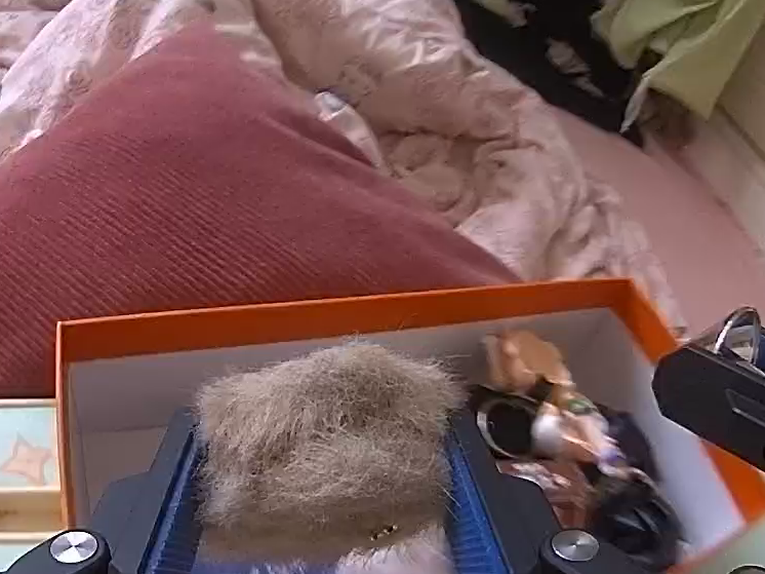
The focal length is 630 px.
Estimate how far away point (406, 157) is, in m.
0.690
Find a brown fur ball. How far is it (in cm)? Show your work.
Location: (324, 460)
Edge pixels: (205, 454), (441, 449)
Apparent size = √((441 - 205)² + (454 - 449)²) = 236 px
True size ≈ 4.2 cm
Distance from the camera = focal length · true size / apparent size = 630 · 4.2 / 236 = 11.2 cm
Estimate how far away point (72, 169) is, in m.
0.285
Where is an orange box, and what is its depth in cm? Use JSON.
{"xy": [130, 373], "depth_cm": 21.1}
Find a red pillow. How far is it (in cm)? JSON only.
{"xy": [194, 183], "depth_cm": 28.4}
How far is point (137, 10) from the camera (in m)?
0.500
